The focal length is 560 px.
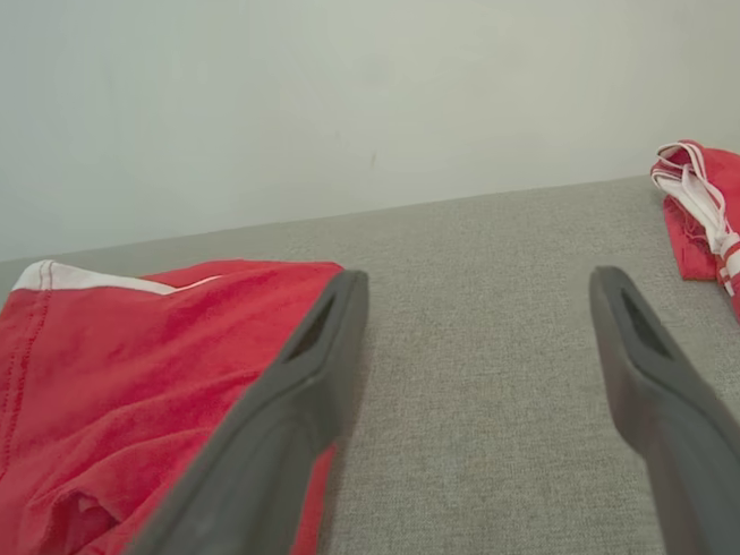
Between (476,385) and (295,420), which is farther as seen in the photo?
(476,385)

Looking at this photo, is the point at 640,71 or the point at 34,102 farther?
the point at 34,102

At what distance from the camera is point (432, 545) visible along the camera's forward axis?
0.673 feet

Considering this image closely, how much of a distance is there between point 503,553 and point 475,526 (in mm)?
15

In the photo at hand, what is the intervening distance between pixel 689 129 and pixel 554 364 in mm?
446

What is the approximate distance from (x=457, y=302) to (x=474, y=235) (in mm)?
96

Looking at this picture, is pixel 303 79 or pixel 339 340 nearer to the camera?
pixel 339 340

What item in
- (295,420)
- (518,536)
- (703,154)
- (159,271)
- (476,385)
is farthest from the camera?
(159,271)

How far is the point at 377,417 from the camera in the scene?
0.264m

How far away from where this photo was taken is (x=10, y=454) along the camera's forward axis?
260mm

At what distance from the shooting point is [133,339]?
10.95 inches

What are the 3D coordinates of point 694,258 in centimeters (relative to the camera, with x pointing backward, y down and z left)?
(-29.3, -1.1, -18.6)

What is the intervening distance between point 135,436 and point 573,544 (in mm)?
170

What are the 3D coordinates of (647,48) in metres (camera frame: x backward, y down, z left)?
(-0.531, -0.241, -0.284)

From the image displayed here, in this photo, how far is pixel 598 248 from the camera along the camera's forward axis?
341mm

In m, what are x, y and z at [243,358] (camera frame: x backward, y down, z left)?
(-0.258, 0.035, 0.053)

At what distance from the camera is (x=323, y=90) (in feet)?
2.075

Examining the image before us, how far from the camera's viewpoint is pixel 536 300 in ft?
1.008

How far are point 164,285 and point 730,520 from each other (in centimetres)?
28.2

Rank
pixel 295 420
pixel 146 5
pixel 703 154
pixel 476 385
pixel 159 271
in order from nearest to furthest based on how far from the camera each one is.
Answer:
pixel 295 420, pixel 476 385, pixel 703 154, pixel 159 271, pixel 146 5

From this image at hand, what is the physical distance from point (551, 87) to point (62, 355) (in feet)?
1.637

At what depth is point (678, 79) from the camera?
537 mm

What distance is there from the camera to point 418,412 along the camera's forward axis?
0.260 metres
